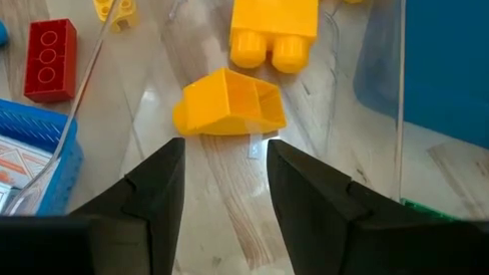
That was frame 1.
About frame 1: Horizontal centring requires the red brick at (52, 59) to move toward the right.
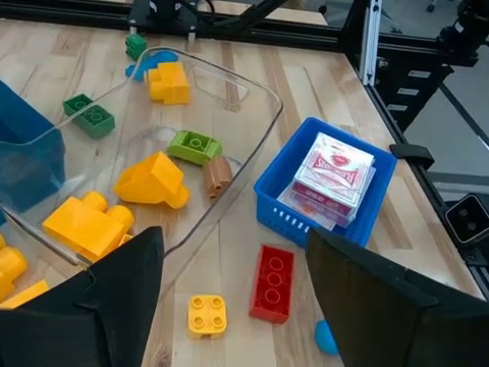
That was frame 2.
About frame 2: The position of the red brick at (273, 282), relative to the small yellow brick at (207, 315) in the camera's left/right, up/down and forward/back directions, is 60 mm to the right, 20 mm up and 27 mm forward.
